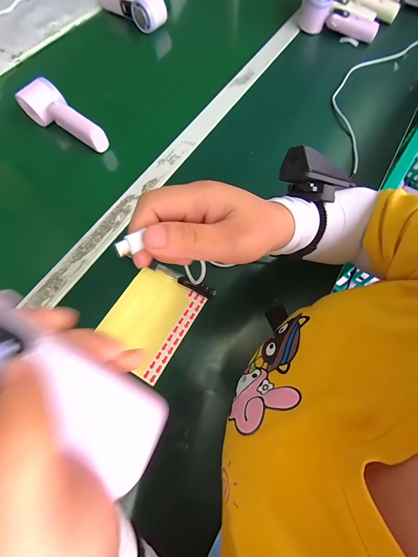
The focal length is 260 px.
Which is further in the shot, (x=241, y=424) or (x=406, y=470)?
(x=241, y=424)

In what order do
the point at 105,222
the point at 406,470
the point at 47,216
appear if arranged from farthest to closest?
1. the point at 47,216
2. the point at 105,222
3. the point at 406,470

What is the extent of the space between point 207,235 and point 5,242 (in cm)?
81.5

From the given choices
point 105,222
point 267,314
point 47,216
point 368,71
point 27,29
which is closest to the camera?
point 267,314

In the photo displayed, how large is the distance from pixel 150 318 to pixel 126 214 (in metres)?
0.168

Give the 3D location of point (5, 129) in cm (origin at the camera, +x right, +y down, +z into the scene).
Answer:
(-60.1, -44.5, 81.0)

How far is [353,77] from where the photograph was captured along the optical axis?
0.523 m

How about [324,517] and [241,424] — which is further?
[241,424]

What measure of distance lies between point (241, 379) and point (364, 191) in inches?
10.27

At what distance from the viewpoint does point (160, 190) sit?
0.518ft

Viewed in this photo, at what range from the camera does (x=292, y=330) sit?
0.266 meters

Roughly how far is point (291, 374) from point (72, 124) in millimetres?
487

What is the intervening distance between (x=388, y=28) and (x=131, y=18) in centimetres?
58.8

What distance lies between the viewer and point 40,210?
0.797 metres

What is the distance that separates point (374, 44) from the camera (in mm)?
543

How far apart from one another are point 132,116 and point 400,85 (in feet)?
2.037

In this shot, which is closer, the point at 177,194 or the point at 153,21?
the point at 177,194

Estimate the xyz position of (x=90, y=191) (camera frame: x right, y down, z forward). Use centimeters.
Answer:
(-33.6, -25.0, 77.3)

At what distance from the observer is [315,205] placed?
224mm

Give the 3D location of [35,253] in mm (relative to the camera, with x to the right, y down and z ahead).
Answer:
(-465, -70, 747)

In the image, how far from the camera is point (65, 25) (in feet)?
1.930

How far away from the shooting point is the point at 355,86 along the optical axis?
0.544 m

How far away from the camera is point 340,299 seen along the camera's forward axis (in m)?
0.257
